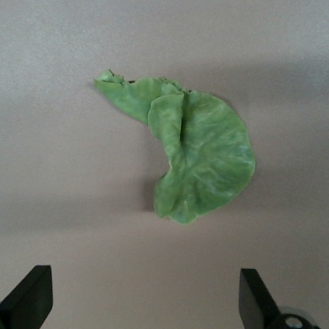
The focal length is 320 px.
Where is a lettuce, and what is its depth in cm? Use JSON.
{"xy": [193, 149], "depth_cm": 25.7}
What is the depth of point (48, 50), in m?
0.24
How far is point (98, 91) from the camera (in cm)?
25.3
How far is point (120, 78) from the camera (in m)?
0.25
